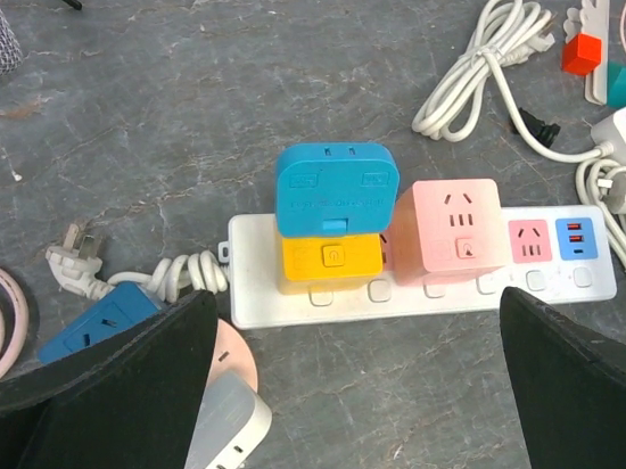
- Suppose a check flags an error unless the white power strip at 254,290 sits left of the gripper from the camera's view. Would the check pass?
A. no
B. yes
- B
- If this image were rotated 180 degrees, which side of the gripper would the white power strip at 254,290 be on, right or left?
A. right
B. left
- A
